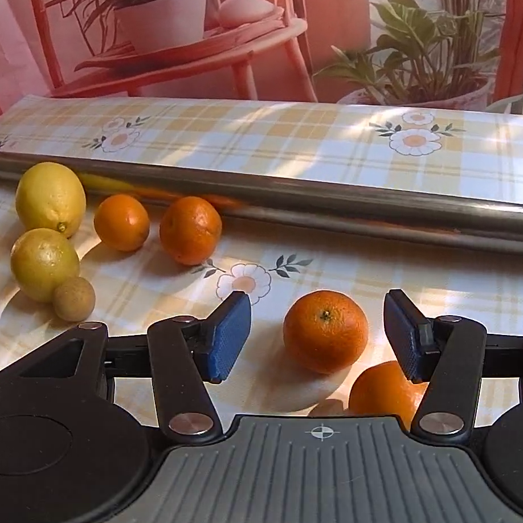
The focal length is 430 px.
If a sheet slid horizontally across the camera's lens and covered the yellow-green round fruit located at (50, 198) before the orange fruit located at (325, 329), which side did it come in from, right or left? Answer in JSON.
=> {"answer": "left"}
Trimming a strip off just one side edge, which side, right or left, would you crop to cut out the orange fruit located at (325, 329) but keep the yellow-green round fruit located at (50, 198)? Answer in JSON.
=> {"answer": "right"}
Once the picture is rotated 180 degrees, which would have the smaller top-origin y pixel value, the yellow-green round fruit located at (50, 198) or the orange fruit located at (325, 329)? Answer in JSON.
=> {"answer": "the orange fruit"}
